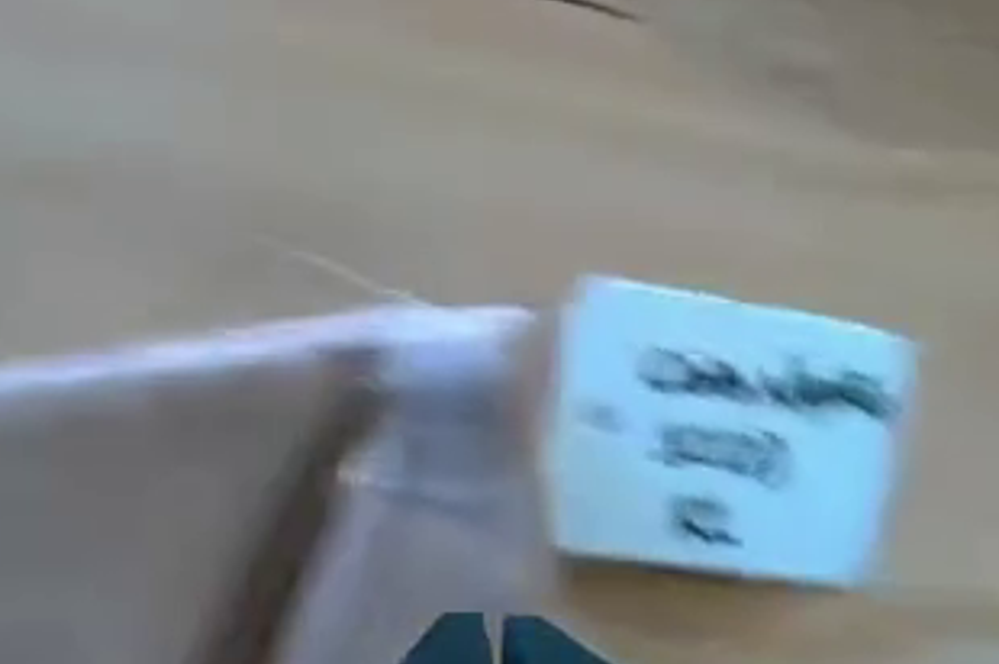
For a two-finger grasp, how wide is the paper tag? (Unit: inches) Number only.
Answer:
1.9
